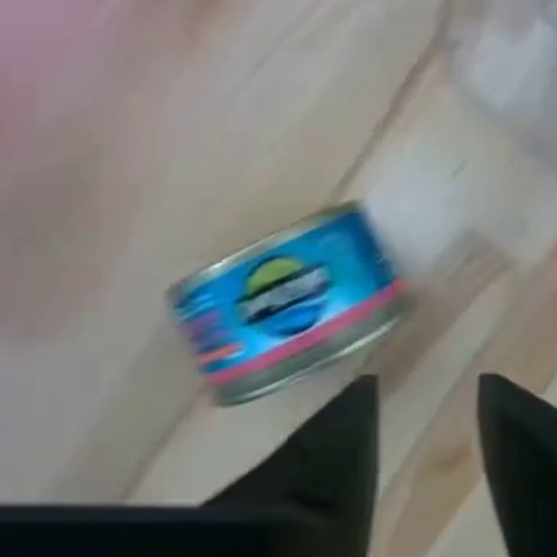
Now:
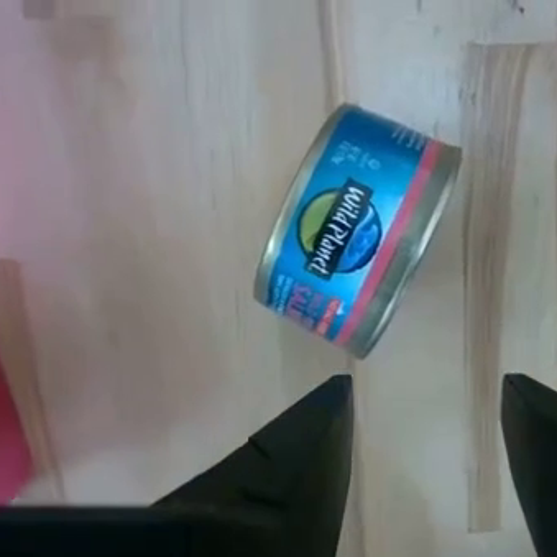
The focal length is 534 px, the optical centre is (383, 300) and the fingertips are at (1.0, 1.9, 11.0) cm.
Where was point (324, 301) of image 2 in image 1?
[226, 339]
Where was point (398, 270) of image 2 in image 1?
[307, 359]
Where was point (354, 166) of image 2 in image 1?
[333, 255]
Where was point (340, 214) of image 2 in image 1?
[297, 283]
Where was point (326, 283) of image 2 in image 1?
[241, 327]
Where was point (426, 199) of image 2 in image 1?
[369, 319]
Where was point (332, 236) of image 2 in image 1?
[277, 295]
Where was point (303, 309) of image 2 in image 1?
[201, 332]
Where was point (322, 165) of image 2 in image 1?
[309, 236]
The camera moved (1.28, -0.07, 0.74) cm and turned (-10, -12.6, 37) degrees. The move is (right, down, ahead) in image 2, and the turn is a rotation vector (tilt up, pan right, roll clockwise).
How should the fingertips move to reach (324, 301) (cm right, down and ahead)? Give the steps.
In image 1: (226, 339)
Lens distortion: small
Corrected for the turn = (226, 339) rotated by (10, 12.6, -37) degrees = (365, 299)
Shift in x = 365 - 324 = 41 px
Pixels from centre = 365 - 383 = -18 px
Depth = (focal length * move right - pixels from centre * move ahead) / shift = (534 * 1.28 - (-18) * 0.74) / 41 = (683.52 - (-13.32)) / 41 = 696.84 / 41 = 17.0 cm
Right of the camera = (x - centre x) * depth / focal length = (324 - 383) * 17.0 / 534 = -1.9 cm
Down from the camera = (y - centre y) * depth / focal length = (301 - 300) * 17.0 / 534 = 0.0 cm
From the fingertips = (right, down, depth) - fingertips = (-1.9, 0.0, 17.0) - (1.0, 1.9, 11.0) = (-2.9, -1.9, 6.0) cm
Would the fingertips close on that exact spot? no
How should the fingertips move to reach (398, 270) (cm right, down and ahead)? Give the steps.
In image 1: (307, 359)
Lens distortion: small
Corrected for the turn = (307, 359) rotated by (10, 12.6, -37) degrees = (439, 268)
Shift in x = 439 - 398 = 41 px
Pixels from centre = 439 - 383 = 56 px
Depth = (focal length * move right - pixels from centre * move ahead) / shift = (534 * 1.28 - 56 * 0.74) / 41 = (683.52 - 41.44) / 41 = 642.08 / 41 = 15.7 cm
Right of the camera = (x - centre x) * depth / focal length = (398 - 383) * 15.7 / 534 = 0.4 cm
Down from the camera = (y - centre y) * depth / focal length = (270 - 300) * 15.7 / 534 = -0.9 cm
From the fingertips = (right, down, depth) - fingertips = (0.4, -0.9, 15.7) - (1.0, 1.9, 11.0) = (-0.6, -2.8, 4.7) cm
Would the fingertips close on that exact spot? no
